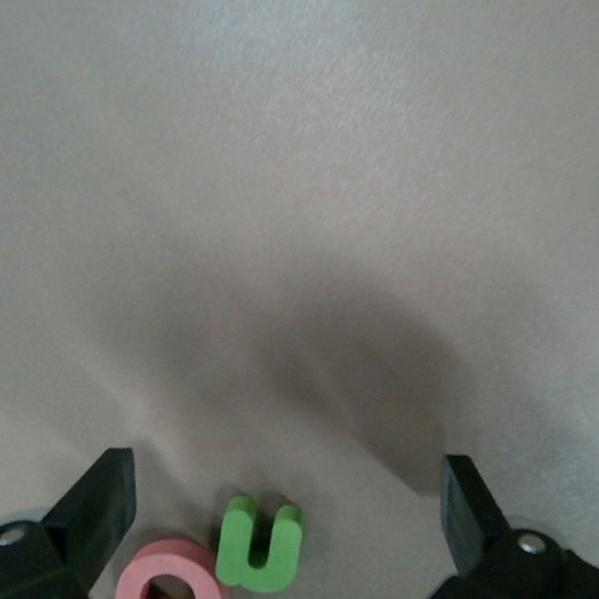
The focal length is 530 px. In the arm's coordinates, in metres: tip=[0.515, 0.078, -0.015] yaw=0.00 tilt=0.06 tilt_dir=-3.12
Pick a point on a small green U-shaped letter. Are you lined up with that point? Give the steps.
Small green U-shaped letter: pixel (258, 571)
Where the gripper would land: (289, 478)
Offset right in the picture ≈ -0.008 m
Offset up in the picture ≈ -0.021 m
Picture right, in the arm's axes = (cos(yaw), sin(yaw)) = (cos(0.00), sin(0.00)) = (1.000, 0.000)
Picture up, in the arm's axes = (-sin(yaw), cos(yaw)) = (0.000, 1.000)
Move = offset right * picture right + offset up * picture up = -0.008 * (1.000, 0.000) + (-0.021) * (0.000, 1.000) = (-0.008, -0.021) m
New position = tip + move = (0.515, 0.078) + (-0.008, -0.021) = (0.507, 0.057) m
Distance to move = sqrt((-0.008)^2 + (-0.021)^2) = 0.022 m
Lined up (within 0.02 m)? 0.022 >= 0.02, so no
